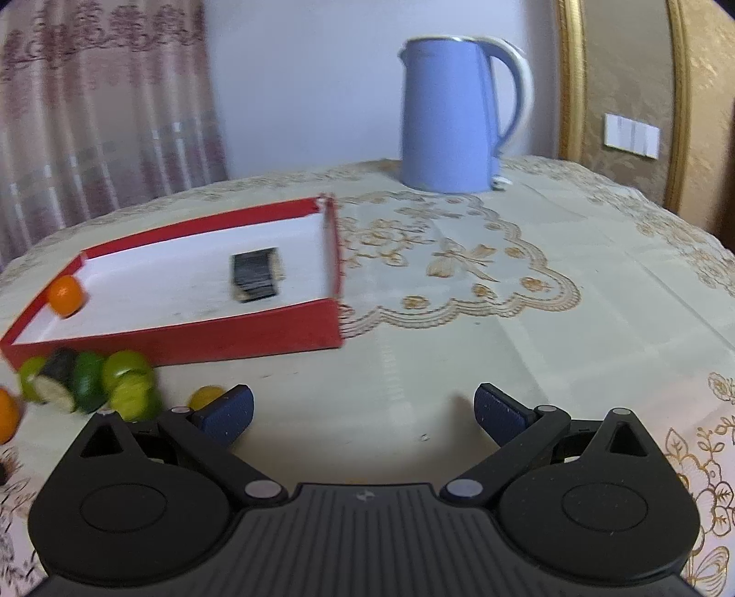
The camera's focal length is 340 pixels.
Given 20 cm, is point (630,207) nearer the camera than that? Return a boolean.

false

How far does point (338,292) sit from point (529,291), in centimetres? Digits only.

14.7

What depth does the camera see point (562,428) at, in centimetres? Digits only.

7.6

